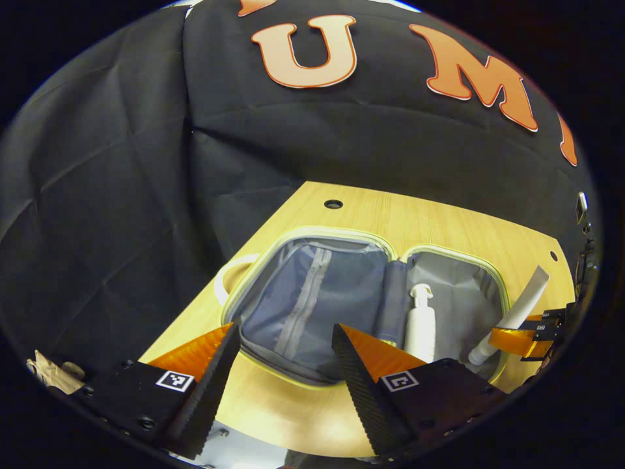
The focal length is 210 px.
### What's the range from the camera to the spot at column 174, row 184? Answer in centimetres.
64.5 centimetres

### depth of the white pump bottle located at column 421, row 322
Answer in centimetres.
26.6 centimetres

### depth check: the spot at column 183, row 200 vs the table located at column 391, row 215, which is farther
the spot at column 183, row 200

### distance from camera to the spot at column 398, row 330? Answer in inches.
9.3 inches

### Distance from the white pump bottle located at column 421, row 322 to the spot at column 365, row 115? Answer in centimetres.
57.0 centimetres

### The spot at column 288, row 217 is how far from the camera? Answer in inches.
23.7 inches

